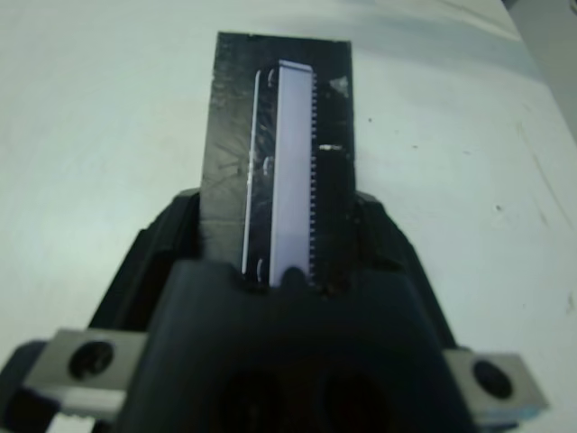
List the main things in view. Gripper, dark rectangular object, pale surface
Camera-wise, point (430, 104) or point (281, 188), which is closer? The closer one is point (281, 188).
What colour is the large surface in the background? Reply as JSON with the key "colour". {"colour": "white"}
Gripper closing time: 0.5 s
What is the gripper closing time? The gripper closing time is 0.5 s.
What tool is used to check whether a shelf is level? A spirit level
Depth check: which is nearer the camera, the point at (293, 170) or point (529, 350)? Looks like the point at (293, 170).
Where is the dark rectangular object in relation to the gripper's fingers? The dark rectangular object is between the gripper's fingers.
